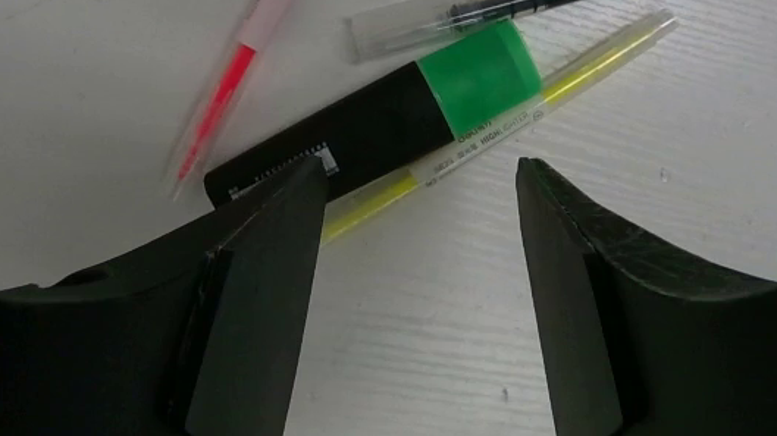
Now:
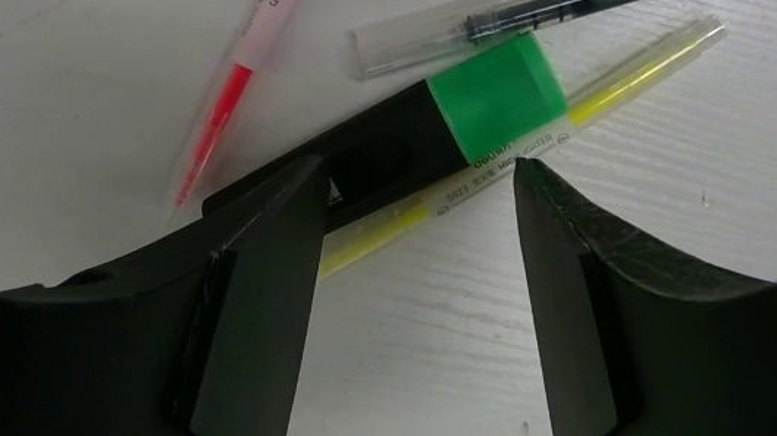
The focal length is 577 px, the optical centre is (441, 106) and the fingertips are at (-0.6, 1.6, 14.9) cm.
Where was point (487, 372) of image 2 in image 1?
[470, 341]
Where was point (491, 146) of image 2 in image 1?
[474, 122]
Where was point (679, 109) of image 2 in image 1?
[638, 93]
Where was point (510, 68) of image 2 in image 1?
[492, 52]
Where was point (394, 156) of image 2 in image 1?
[386, 132]
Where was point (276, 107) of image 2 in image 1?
[277, 86]
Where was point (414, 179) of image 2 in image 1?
[405, 153]
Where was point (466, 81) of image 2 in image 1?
[453, 63]
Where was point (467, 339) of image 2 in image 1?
[451, 309]
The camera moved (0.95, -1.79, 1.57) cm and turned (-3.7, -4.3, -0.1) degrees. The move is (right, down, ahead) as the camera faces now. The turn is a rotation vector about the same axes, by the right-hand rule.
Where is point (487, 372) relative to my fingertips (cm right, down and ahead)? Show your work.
Same point in image 1: (470, 341)
Lens distortion: small
Without the rotation = (470, 341) rotated by (3.7, 4.3, 0.1) degrees = (512, 300)
Disparity in y = 300 - 372 = -72 px
Pixels from centre = 300 - 106 = 194 px
Depth = (focal length × move down - pixels from centre × move ahead) / disparity = (577 × (-1.79) - 194 × 1.57) / (-72) = (-1032.83 - 304.58) / (-72) = -1337.41 / (-72) = 18.6 cm
Right of the camera = (x - centre x) × depth / focal length = (487 - 441) × 18.6 / 577 = 1.5 cm
Down from the camera = (y - centre y) × depth / focal length = (372 - 106) × 18.6 / 577 = 8.6 cm
From the fingertips = (right, down, depth) - fingertips = (1.5, 8.6, 18.6) - (-0.6, 1.6, 14.9) = (2.1, 7.0, 3.7) cm
Between the fingers? no
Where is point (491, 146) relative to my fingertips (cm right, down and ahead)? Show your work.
Same point in image 1: (474, 122)
Lens distortion: small
Without the rotation = (474, 122) rotated by (3.7, 4.3, 0.1) degrees = (518, 85)
Disparity in y = 85 - 146 = -61 px
Pixels from centre = 85 - 106 = -21 px
Depth = (focal length × move down - pixels from centre × move ahead) / disparity = (577 × (-1.79) - (-21) × 1.57) / (-61) = (-1032.83 - (-32.97)) / (-61) = -999.86 / (-61) = 16.4 cm
Right of the camera = (x - centre x) × depth / focal length = (491 - 441) × 16.4 / 577 = 1.4 cm
Down from the camera = (y - centre y) × depth / focal length = (146 - 106) × 16.4 / 577 = 1.1 cm
From the fingertips = (right, down, depth) - fingertips = (1.4, 1.1, 16.4) - (-0.6, 1.6, 14.9) = (2.0, -0.5, 1.5) cm
Between the fingers? maybe
